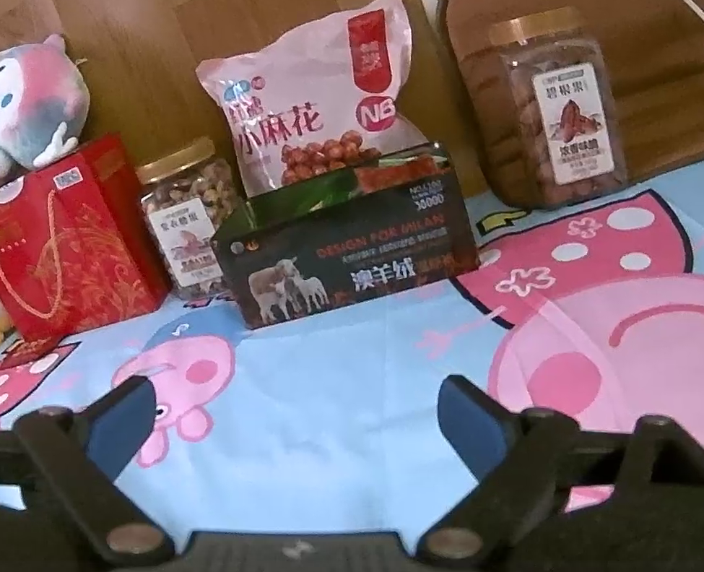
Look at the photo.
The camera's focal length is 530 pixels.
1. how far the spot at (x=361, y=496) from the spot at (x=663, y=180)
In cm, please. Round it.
38cm
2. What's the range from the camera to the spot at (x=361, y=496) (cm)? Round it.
25cm
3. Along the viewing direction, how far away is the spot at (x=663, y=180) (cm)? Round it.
42cm
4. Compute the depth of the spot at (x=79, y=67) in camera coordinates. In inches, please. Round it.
22in
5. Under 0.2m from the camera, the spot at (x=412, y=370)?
no
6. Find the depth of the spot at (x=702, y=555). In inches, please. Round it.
2in
